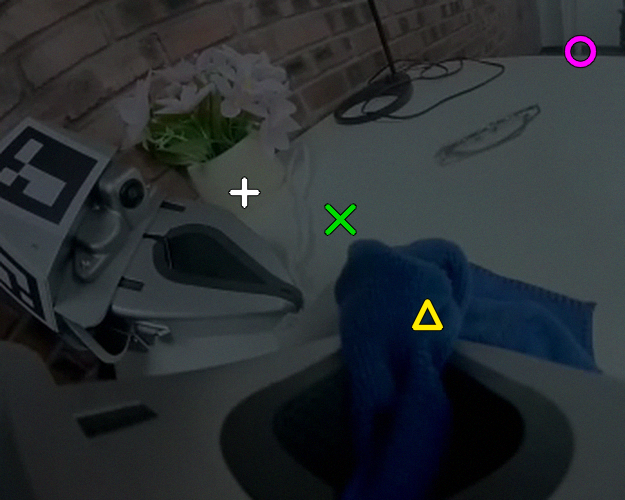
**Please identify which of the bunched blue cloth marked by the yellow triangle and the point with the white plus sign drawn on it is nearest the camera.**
bunched blue cloth marked by the yellow triangle

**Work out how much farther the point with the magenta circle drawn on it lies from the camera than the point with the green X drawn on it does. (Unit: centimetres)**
122.4

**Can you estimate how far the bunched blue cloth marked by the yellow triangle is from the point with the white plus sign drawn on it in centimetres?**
29.8

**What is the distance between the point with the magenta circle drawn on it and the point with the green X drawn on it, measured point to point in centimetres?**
373.0

